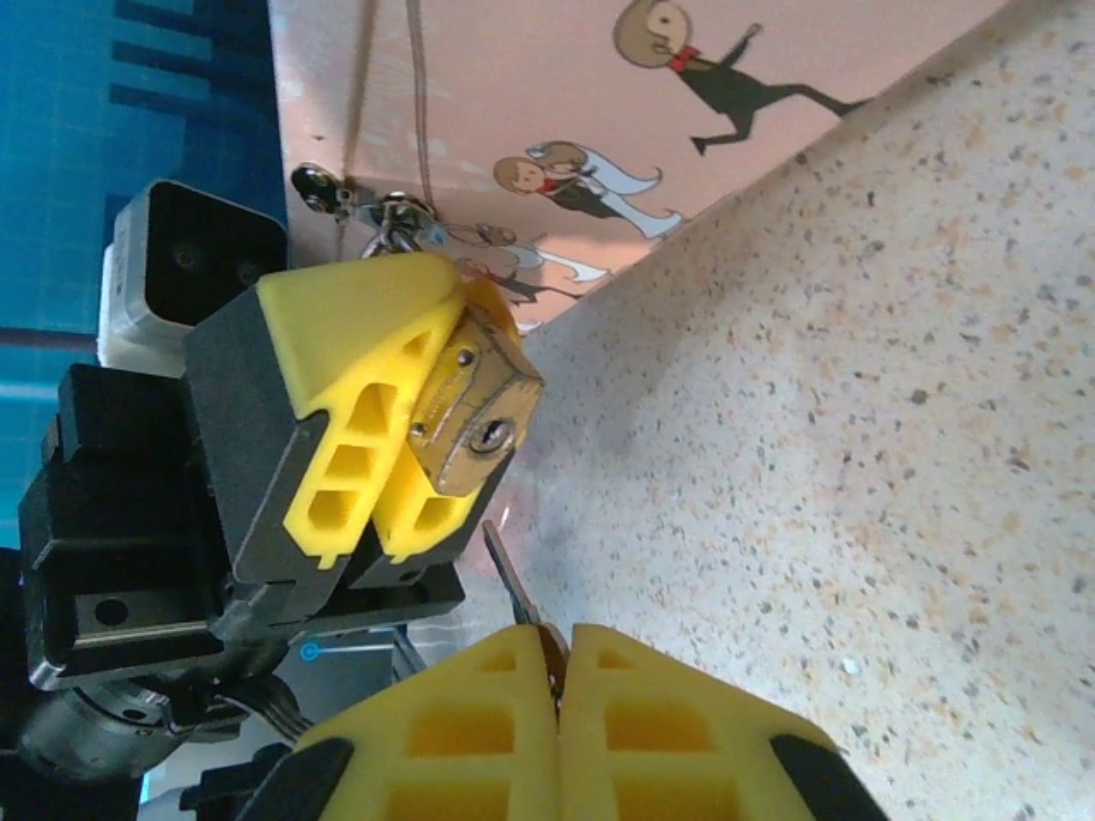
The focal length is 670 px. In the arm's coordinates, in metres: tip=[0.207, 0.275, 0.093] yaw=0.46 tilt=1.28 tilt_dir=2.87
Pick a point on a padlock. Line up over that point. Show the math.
Padlock: at (474, 416)
Spot straight below the gripper: (984, 639)
Error right in the image: about -0.024 m
Error up in the image: about 0.041 m
Image right, in the arm's axes = (cos(yaw), sin(yaw)) = (cos(0.46), sin(0.46)) = (0.896, 0.444)
Image up, in the arm's axes = (-sin(yaw), cos(yaw)) = (-0.444, 0.896)
Move = error right * image right + error up * image up = -0.024 * (0.896, 0.444) + 0.041 * (-0.444, 0.896) = (-0.040, 0.026) m
Target = tip + move = (0.207, 0.275) + (-0.040, 0.026) = (0.167, 0.301) m
Length of the move = sqrt((-0.040)^2 + 0.026^2) = 0.048 m
Lined up before moving (within 0.02 m)? 0.048 >= 0.02, so no
